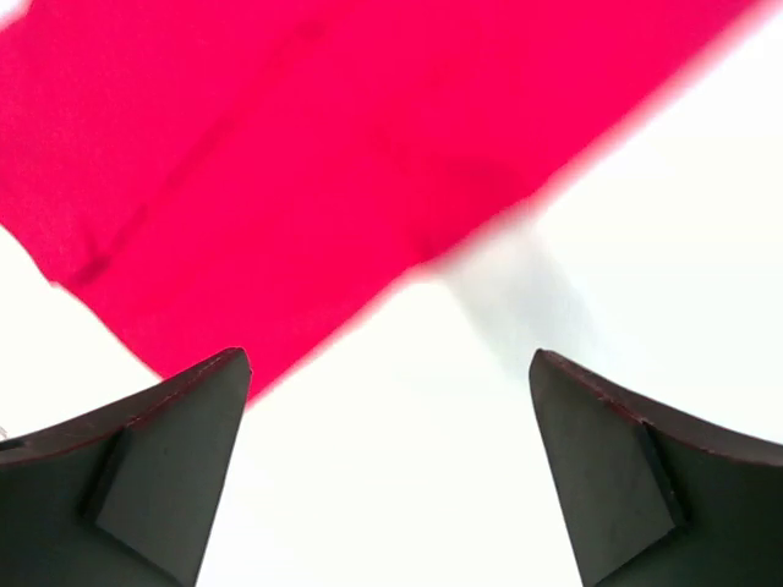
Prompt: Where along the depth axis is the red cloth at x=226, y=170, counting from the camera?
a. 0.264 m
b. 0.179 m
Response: a

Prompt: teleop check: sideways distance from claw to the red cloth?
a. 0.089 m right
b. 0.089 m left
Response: b

